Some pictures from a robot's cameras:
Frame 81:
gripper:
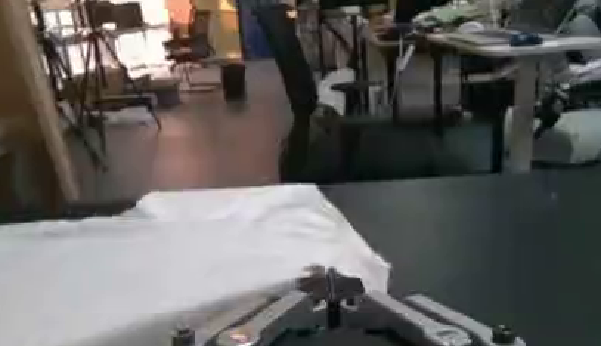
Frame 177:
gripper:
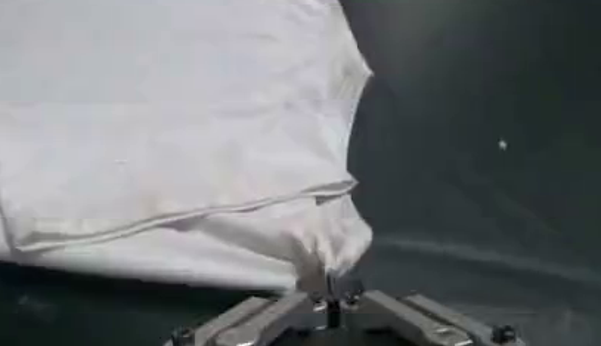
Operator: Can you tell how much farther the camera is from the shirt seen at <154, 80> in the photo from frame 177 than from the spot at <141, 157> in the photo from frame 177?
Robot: 6 cm more distance.
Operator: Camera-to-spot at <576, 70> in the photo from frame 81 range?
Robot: The camera is 172 cm from the spot at <576, 70> in the photo from frame 81.
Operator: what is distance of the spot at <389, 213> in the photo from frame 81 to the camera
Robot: The depth is 49 cm.
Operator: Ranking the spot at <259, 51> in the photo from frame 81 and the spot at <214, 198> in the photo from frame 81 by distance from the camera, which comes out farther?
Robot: Looks like the spot at <259, 51> in the photo from frame 81.
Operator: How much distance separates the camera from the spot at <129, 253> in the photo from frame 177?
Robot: It's about 24 cm away.
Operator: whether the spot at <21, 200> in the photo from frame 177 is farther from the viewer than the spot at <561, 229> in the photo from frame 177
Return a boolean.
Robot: False
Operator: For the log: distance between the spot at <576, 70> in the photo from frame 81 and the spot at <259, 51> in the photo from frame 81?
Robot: That's roughly 557 cm.
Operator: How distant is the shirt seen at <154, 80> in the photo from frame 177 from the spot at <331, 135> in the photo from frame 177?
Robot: My estimate is 13 cm.
